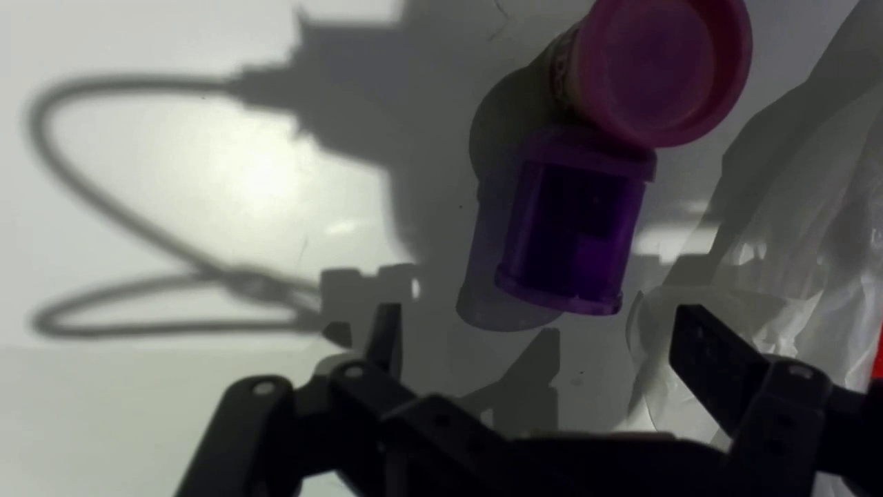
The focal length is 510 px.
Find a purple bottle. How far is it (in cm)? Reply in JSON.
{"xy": [587, 174], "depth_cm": 16.1}
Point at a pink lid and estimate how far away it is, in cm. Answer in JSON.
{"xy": [660, 61], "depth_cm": 14.3}
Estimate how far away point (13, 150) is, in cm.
16.9
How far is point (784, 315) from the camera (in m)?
0.182
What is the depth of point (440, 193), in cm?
19.6
